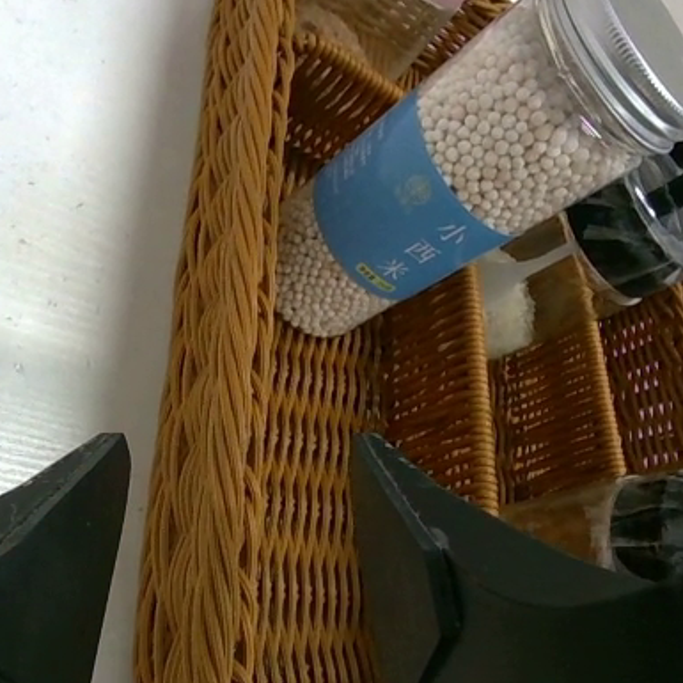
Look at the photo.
**Question:** Q: how far are the fingertips from the silver screw lid at (639, 47), in centimeters? Leave out the unit.
**Answer:** 13.9

